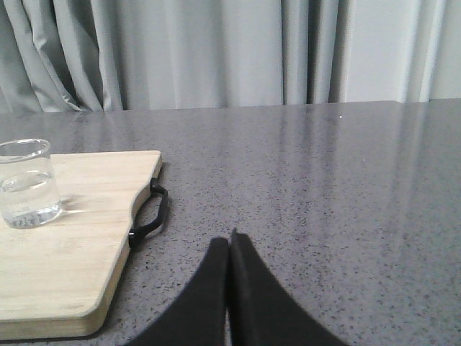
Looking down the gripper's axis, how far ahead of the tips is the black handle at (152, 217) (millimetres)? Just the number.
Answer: 197
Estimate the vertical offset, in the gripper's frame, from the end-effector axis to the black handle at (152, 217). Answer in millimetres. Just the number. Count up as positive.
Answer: -91
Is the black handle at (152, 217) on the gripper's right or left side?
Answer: left
